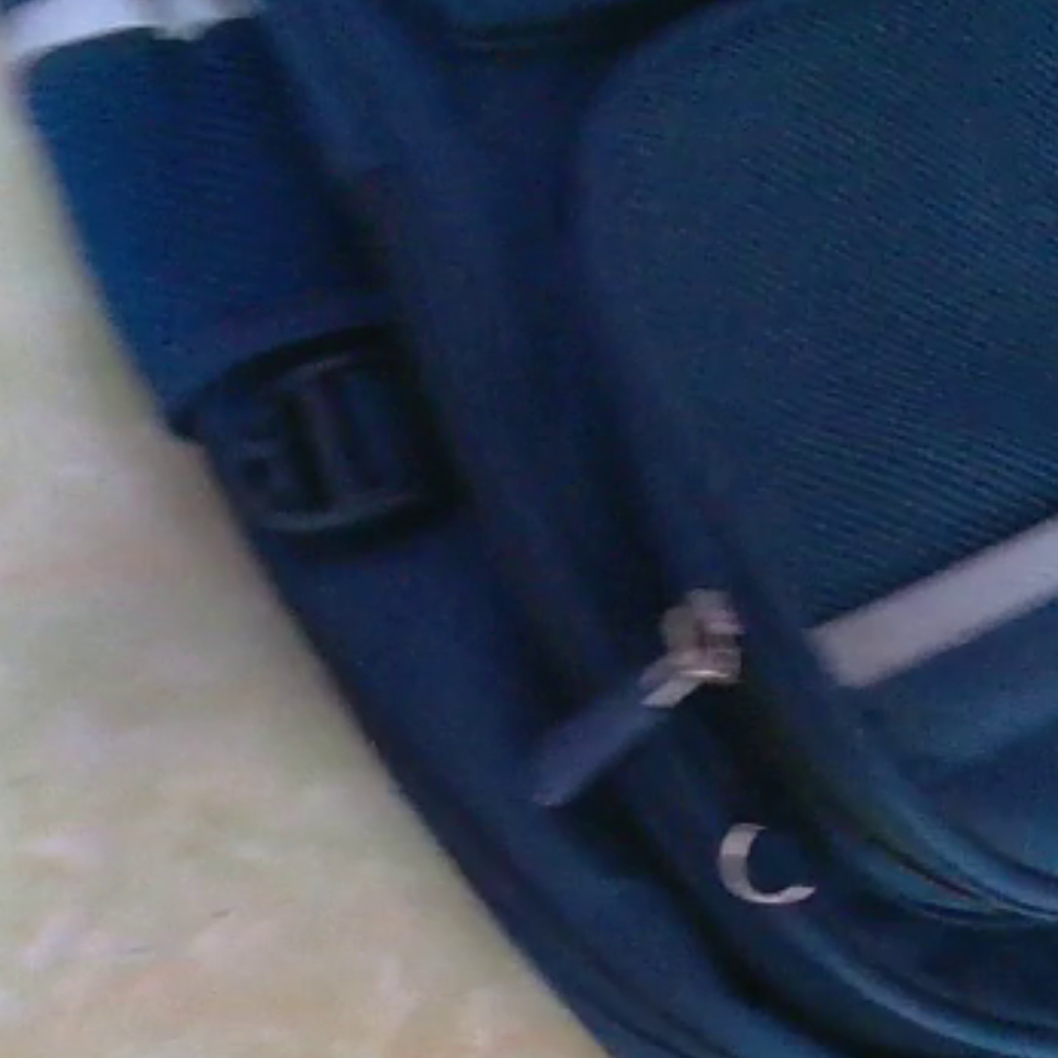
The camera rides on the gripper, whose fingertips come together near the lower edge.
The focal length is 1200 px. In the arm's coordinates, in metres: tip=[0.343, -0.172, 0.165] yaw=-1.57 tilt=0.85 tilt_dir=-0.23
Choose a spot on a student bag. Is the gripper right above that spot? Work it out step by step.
Student bag: at (986, 382)
Where the gripper would land: (310, 1033)
Error right in the image ≈ 0.087 m
Error up in the image ≈ 0.098 m
Image right, in the arm's axes = (cos(yaw), sin(yaw)) = (cos(-1.57), sin(-1.57)) = (0.001, -1.000)
Image up, in the arm's axes = (-sin(yaw), cos(yaw)) = (1.000, 0.001)
Move = error right × image right + error up × image up = 0.087 × (0.001, -1.000) + 0.098 × (1.000, 0.001) = (0.098, -0.087) m
Goal = tip + move = (0.343, -0.172) + (0.098, -0.087) = (0.441, -0.259) m
Length of the move = √(0.098² + (-0.087)²) = 0.131 m
Lined up (within 0.02 m)? 0.131 ≥ 0.02, so no
